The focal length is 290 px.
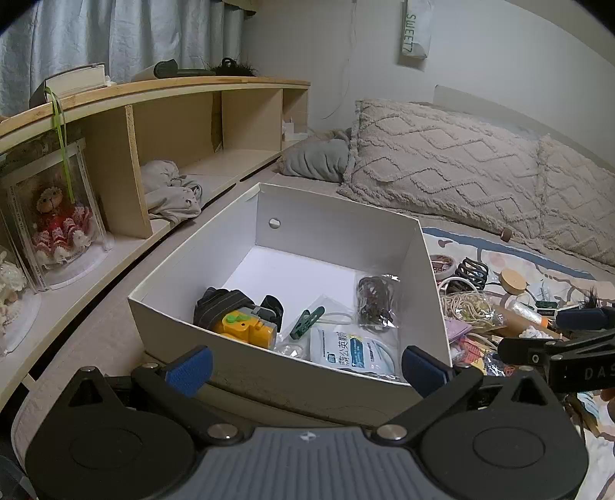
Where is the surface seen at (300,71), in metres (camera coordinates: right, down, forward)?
(-0.028, -0.948, 1.046)

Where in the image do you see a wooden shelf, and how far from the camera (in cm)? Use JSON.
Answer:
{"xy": [173, 127], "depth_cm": 71.6}

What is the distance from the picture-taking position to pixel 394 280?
464 mm

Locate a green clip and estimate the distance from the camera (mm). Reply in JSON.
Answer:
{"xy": [307, 317], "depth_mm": 344}

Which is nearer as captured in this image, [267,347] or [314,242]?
[267,347]

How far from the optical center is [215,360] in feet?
0.666

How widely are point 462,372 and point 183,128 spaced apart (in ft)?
3.185

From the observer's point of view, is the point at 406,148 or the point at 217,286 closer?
the point at 217,286

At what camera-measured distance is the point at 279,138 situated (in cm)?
95.4

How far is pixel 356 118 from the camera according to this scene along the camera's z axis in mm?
805

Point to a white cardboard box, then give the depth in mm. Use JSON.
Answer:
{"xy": [215, 254], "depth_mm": 352}

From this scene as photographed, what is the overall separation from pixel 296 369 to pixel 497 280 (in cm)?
50.8

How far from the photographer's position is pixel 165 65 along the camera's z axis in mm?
392

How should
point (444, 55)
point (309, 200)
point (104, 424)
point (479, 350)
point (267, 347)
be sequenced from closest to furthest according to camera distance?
point (104, 424) → point (267, 347) → point (479, 350) → point (309, 200) → point (444, 55)

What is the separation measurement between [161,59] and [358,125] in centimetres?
66.4

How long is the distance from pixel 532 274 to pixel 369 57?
3.510 feet

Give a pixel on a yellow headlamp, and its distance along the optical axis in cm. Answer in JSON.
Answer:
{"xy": [246, 327], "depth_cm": 27.9}

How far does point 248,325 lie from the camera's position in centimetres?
28.1

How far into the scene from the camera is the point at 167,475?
42 mm

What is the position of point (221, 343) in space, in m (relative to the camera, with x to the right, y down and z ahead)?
(-0.058, 0.043, 0.189)

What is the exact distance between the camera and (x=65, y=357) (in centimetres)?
28.1
